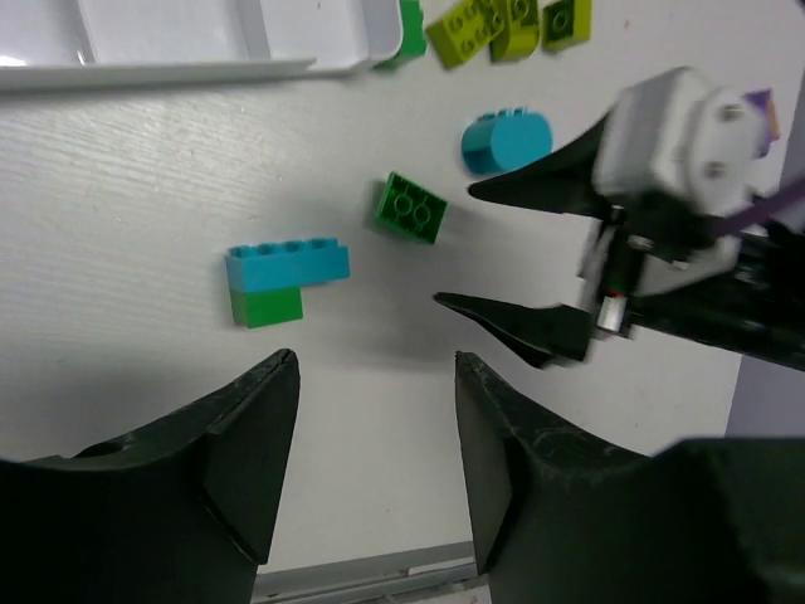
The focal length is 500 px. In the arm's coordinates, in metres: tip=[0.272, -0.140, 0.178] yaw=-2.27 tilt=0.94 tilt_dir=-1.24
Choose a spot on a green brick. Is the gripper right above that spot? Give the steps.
Green brick: at (260, 308)
Going straight down, the gripper lands at: (219, 307)
Error right in the picture ≈ 0.014 m
Error up in the picture ≈ 0.001 m
Picture right, in the arm's axes = (cos(yaw), sin(yaw)) = (cos(-2.27), sin(-2.27)) = (-0.644, -0.765)
Picture up, in the arm's axes = (-sin(yaw), cos(yaw)) = (0.765, -0.644)
Move = error right × picture right + error up × picture up = 0.014 × (-0.644, -0.765) + 0.001 × (0.765, -0.644) = (-0.008, -0.011) m
Target = tip + move = (0.272, -0.140) + (-0.008, -0.011) = (0.264, -0.151) m
Length of the move = √((-0.008)² + (-0.011)²) = 0.014 m
Lined up (within 0.02 m)? 0.014 < 0.02, so yes
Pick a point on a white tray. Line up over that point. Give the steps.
White tray: at (57, 43)
Going straight down, the gripper lands at: (219, 307)
Error right in the picture ≈ -0.070 m
Error up in the picture ≈ 0.129 m
Picture right, in the arm's axes = (cos(yaw), sin(yaw)) = (cos(-2.27), sin(-2.27)) = (-0.644, -0.765)
Picture up, in the arm's axes = (-sin(yaw), cos(yaw)) = (0.765, -0.644)
Move = error right × picture right + error up × picture up = -0.070 × (-0.644, -0.765) + 0.129 × (0.765, -0.644) = (0.144, -0.030) m
Target = tip + move = (0.272, -0.140) + (0.144, -0.030) = (0.416, -0.170) m
Length of the move = √(0.144² + (-0.030)²) = 0.147 m
Already lined up (within 0.02 m)? 0.147 ≥ 0.02, so no
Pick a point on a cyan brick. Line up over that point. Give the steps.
Cyan brick: at (264, 267)
Going straight down, the gripper lands at: (219, 307)
Error right in the picture ≈ 0.016 m
Error up in the picture ≈ 0.024 m
Picture right, in the arm's axes = (cos(yaw), sin(yaw)) = (cos(-2.27), sin(-2.27)) = (-0.644, -0.765)
Picture up, in the arm's axes = (-sin(yaw), cos(yaw)) = (0.765, -0.644)
Move = error right × picture right + error up × picture up = 0.016 × (-0.644, -0.765) + 0.024 × (0.765, -0.644) = (0.008, -0.028) m
Target = tip + move = (0.272, -0.140) + (0.008, -0.028) = (0.280, -0.168) m
Length of the move = √(0.008² + (-0.028)²) = 0.029 m
Already lined up (within 0.02 m)? 0.029 ≥ 0.02, so no
